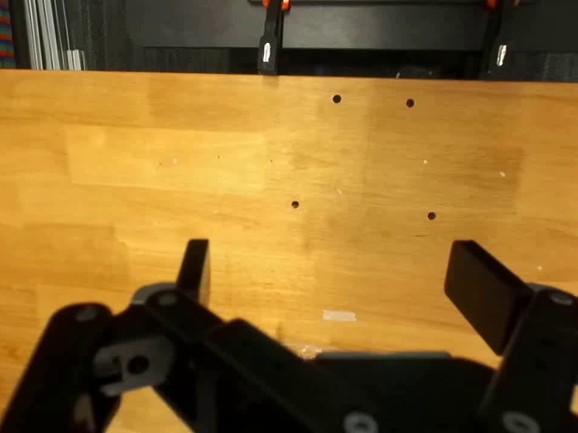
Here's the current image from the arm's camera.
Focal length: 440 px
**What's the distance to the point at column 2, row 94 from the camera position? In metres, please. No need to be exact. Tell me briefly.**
0.57 m.

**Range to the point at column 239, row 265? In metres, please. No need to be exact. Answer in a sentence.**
I'd say 0.58 m.

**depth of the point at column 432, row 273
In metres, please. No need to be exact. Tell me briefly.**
0.55 m from the camera.

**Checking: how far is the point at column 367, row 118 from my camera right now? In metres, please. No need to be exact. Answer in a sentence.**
The point at column 367, row 118 sits about 0.52 m away.

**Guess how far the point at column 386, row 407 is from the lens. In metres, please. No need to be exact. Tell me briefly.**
About 0.08 m from the camera.

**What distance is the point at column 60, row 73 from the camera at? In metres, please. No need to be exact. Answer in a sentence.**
Its depth is about 0.56 m.

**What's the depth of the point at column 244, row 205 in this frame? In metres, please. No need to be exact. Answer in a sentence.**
It's 0.57 m away.

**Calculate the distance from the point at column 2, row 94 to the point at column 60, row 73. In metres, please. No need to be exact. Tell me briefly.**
Estimated: 0.10 m.

